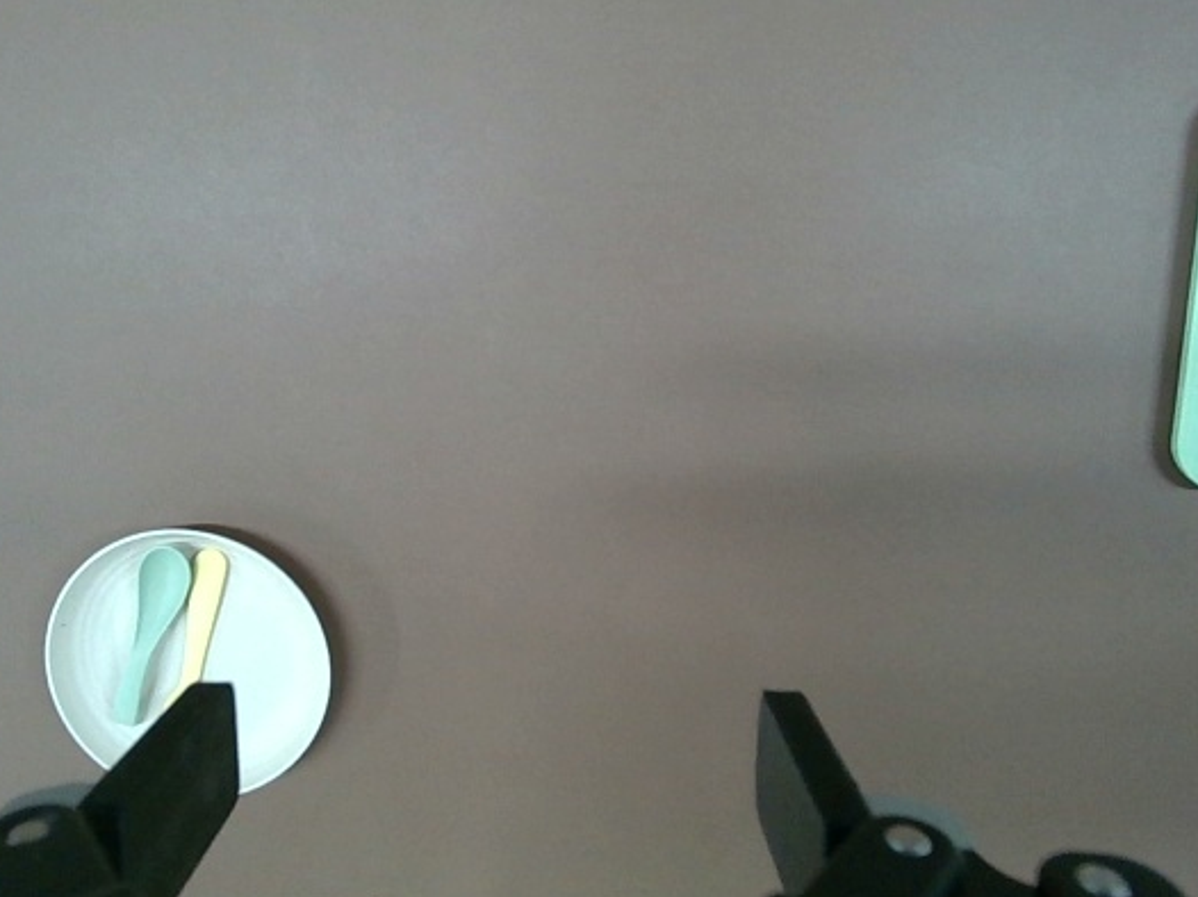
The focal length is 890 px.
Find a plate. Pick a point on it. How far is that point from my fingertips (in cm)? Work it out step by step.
Where the fingertips would meet: pixel (500, 739), depth: about 16.4 cm
Plate: pixel (267, 647), depth: about 62.5 cm
Ahead = object depth - fingertip depth = 62.5 - 16.4 = 46.1 cm
Right of the fingertips: about -19.5 cm
Down from the fingertips: about 11.0 cm
Distance = sqrt(ahead^2 + right^2 + down^2) = sqrt(46.1^2 + (-19.5)^2 + 11.0^2) = 51.2 cm
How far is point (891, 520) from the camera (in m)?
0.604
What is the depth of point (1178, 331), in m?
0.581
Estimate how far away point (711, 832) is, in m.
0.639
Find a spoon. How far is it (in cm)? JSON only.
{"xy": [167, 568], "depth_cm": 59.8}
